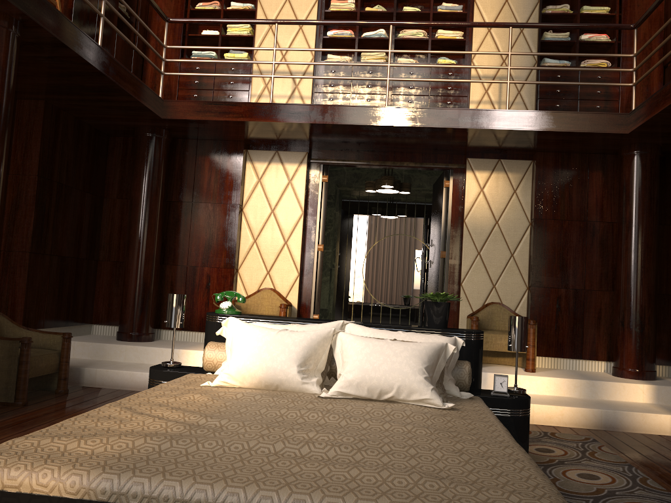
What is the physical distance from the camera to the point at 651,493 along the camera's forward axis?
2628 millimetres

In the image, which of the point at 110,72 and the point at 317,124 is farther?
the point at 317,124

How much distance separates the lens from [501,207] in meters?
5.33

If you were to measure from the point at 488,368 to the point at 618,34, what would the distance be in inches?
141

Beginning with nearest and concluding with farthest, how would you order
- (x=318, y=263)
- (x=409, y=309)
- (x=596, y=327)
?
1. (x=596, y=327)
2. (x=318, y=263)
3. (x=409, y=309)

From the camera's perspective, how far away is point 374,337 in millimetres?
2735

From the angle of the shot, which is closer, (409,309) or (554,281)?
(554,281)

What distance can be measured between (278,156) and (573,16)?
3.14 m

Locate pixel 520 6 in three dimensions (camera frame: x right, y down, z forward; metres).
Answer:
(1.74, -2.30, 5.45)

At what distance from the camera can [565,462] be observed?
306 cm

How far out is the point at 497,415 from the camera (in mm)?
2815

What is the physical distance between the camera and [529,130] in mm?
4620

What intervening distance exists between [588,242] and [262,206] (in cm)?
299

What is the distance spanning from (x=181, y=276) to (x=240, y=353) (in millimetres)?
3179

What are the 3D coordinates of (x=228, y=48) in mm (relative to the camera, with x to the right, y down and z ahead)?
(-917, -1736, 4975)

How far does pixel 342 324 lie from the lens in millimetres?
3033

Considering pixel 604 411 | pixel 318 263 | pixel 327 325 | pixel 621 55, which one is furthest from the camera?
pixel 318 263

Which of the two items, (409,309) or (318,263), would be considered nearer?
(318,263)

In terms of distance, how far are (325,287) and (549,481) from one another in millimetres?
5600

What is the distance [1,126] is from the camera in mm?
3128

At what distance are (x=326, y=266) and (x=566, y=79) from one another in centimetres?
332

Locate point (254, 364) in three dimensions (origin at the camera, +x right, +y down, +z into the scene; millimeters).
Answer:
(-342, 478, 2458)

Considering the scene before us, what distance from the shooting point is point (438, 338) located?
2868mm
